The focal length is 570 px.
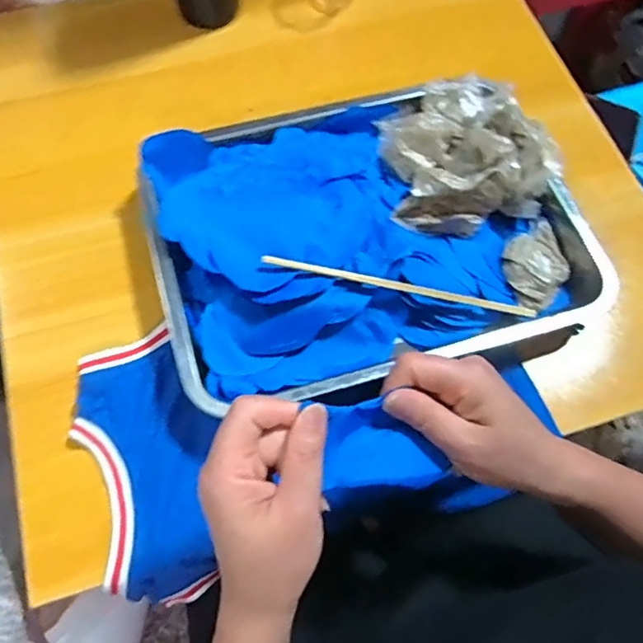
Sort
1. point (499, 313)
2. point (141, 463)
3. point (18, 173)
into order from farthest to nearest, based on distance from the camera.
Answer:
point (18, 173) → point (499, 313) → point (141, 463)

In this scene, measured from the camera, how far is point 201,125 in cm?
57.6

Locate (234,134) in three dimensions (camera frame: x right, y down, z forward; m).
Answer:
(-0.079, -0.170, 0.521)

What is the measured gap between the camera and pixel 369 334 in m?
0.47

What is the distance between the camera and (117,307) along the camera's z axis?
491 millimetres

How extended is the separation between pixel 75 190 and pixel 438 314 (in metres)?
0.36

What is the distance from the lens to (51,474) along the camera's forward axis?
0.44m

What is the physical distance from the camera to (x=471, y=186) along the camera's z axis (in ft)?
1.55

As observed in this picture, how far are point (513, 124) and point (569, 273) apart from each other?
0.469ft

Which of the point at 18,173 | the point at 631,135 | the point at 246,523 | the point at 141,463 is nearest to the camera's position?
the point at 246,523

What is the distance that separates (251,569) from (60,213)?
0.40 meters

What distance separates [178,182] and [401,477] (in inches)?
12.96

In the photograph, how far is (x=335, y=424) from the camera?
0.31 m

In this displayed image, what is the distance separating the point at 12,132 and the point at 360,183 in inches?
13.91

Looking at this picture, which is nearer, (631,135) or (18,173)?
(18,173)

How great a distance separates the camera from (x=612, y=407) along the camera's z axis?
0.50m

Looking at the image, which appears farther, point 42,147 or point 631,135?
point 631,135

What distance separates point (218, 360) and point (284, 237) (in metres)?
0.11

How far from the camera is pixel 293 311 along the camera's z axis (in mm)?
446

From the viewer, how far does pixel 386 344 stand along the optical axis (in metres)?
0.48

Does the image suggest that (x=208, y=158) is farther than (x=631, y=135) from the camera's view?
No

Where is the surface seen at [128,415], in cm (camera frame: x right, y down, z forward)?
(-15.4, 7.4, 45.4)

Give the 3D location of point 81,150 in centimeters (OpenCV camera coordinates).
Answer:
(-23.3, -16.6, 55.4)
